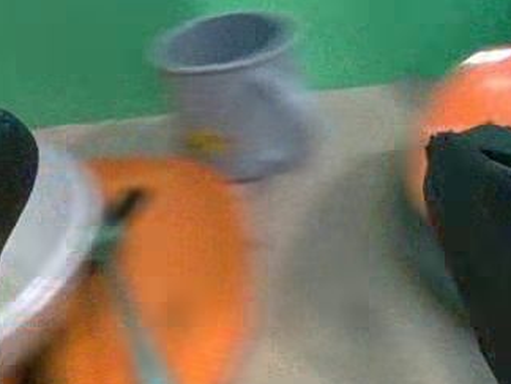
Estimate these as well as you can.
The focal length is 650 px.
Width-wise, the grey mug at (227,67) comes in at 72mm.
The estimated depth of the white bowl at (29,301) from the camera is 226mm.
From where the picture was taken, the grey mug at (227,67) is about 340mm away.
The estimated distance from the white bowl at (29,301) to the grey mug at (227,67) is 164mm.
